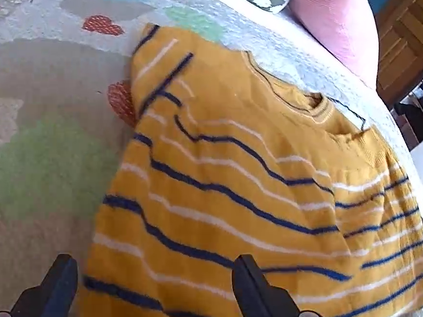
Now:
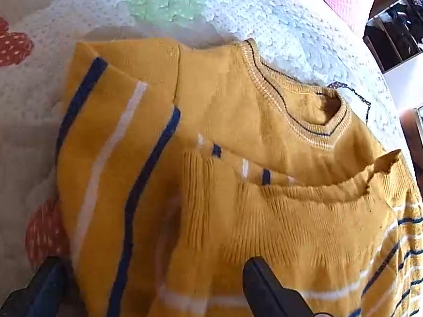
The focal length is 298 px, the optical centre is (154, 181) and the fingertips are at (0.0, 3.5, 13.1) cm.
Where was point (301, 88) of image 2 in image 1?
[288, 86]
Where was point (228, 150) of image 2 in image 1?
[216, 102]
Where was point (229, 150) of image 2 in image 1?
[218, 102]
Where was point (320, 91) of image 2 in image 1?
[309, 94]
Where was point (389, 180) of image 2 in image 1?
[366, 145]
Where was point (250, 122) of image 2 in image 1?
[242, 85]
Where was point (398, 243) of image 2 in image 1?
[383, 193]
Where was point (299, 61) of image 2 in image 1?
[294, 78]
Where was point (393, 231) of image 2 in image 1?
[377, 184]
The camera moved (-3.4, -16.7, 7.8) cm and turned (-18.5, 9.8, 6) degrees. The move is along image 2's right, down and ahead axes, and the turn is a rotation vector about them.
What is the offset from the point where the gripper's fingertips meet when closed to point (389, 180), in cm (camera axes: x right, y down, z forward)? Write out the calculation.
Same point in image 1: (366, 145)
Lens distortion: too large to triangulate
Estimated depth: about 22.5 cm
Right of the camera: about 22.9 cm
Down from the camera: about -0.1 cm
Offset = (right, down, depth) - fingertips = (22.9, -0.1, 22.5) - (0.0, 3.5, 13.1) = (22.9, -3.6, 9.4) cm
Would the fingertips close on that exact spot? no
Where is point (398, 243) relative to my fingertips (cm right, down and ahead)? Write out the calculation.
Same point in image 1: (383, 193)
Lens distortion: too large to triangulate
Estimated depth: about 21.9 cm
Right of the camera: about 24.3 cm
Down from the camera: about 6.3 cm
Offset = (right, down, depth) - fingertips = (24.3, 6.3, 21.9) - (0.0, 3.5, 13.1) = (24.3, 2.8, 8.8) cm
Would the fingertips close on that exact spot? no
